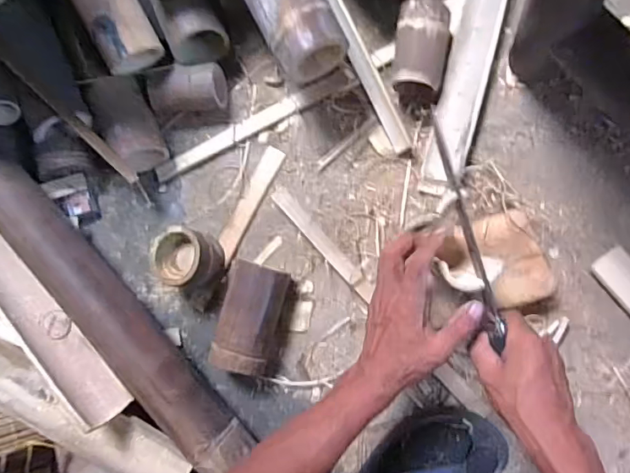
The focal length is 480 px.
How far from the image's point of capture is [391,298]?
0.473m

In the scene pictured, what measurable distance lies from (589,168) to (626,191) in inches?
2.03

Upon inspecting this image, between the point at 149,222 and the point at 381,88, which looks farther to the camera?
the point at 149,222

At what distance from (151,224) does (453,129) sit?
43.5 centimetres

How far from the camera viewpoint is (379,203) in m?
0.649

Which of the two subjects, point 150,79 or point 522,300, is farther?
point 150,79

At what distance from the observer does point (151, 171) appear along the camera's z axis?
710 mm

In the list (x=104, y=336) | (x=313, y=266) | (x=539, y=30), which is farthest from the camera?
(x=313, y=266)

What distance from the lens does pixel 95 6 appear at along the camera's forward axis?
2.034 ft

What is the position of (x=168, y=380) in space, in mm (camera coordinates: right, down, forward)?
(-169, 169, 574)

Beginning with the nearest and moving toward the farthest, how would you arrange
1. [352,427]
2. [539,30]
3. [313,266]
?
1. [352,427]
2. [539,30]
3. [313,266]

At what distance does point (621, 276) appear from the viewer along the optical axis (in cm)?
56.8

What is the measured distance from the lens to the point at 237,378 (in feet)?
2.111

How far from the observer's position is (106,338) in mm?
586

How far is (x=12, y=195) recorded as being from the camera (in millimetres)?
629

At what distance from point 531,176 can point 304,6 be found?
33.9 cm

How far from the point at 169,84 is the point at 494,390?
21.67 inches

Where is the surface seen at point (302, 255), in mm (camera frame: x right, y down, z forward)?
(-15, 27, 656)

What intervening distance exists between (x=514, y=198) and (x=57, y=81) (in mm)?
614

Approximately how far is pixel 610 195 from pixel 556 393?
303 mm

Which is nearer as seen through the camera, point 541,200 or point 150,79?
point 541,200

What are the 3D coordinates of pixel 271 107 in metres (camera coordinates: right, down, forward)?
(-0.056, -0.176, 0.689)

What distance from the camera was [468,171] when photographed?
1.990ft
